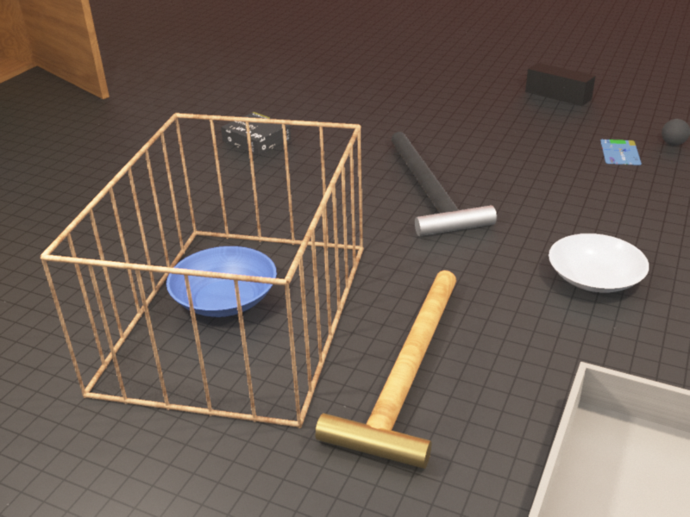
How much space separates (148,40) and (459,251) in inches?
42.55

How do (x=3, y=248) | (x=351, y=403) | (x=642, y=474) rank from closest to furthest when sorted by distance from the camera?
(x=642, y=474) < (x=351, y=403) < (x=3, y=248)

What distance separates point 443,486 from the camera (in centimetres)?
72.4

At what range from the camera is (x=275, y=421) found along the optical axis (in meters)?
0.791

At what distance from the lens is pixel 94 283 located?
73.6 cm

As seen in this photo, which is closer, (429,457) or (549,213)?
(429,457)

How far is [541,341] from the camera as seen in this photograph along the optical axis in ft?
2.913

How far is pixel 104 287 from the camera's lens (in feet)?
3.285

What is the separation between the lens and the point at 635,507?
2.279 feet

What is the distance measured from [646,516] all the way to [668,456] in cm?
7.9

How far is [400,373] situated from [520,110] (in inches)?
29.83

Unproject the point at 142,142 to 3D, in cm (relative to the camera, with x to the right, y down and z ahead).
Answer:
(-35.0, -20.1, 135.0)

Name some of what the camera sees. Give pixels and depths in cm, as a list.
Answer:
- bowl (599, 262): 100.6 cm
- card (620, 152): 126.4 cm

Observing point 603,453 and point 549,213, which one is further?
point 549,213

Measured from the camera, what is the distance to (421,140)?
132.2 cm

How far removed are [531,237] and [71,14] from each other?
3.146ft

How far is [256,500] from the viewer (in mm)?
718

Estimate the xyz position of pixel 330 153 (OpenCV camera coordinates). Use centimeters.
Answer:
(-2.4, -17.4, 129.3)
